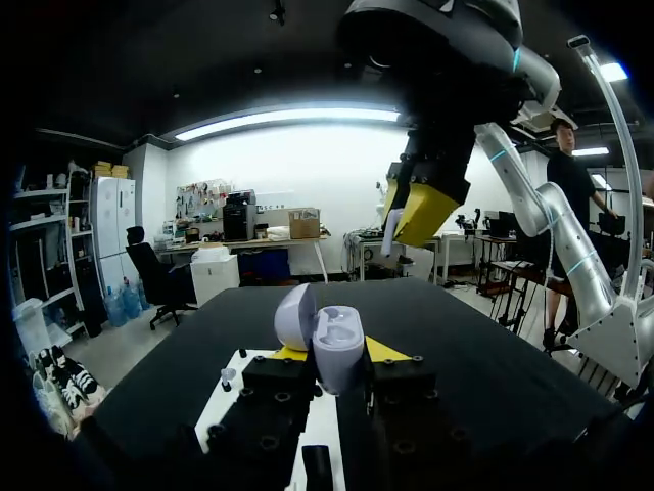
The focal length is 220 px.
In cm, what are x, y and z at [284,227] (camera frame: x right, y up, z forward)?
(-70.0, 36.7, 254.6)

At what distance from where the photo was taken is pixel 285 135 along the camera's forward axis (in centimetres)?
282.7

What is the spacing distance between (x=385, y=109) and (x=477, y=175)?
201.8 cm

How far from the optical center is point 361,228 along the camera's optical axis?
10.161 ft

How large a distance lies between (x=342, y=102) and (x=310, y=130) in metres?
0.714

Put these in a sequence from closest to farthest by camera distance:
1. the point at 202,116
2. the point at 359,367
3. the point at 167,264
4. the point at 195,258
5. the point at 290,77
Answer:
the point at 359,367
the point at 195,258
the point at 290,77
the point at 202,116
the point at 167,264

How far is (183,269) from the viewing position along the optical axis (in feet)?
6.352

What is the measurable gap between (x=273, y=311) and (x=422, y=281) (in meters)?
0.474

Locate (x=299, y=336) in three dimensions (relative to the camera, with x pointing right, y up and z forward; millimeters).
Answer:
(-18, -32, 84)

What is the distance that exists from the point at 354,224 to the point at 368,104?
1.759m

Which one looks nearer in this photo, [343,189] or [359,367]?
[359,367]

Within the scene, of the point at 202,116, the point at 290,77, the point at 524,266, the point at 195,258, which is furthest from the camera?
the point at 202,116

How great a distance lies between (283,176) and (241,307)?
2.806m

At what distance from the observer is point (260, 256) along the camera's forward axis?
2618mm

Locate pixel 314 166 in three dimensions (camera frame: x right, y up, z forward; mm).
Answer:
(-407, 1333, 2930)

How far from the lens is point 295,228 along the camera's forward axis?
2422 mm

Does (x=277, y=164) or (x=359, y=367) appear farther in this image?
(x=277, y=164)

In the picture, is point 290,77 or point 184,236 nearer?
point 290,77

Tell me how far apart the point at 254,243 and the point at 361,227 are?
150.1 cm

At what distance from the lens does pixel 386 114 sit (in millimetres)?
2508

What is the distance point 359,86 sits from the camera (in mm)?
2288

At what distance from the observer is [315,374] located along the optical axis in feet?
0.300

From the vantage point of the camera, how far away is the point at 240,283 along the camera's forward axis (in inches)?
96.64
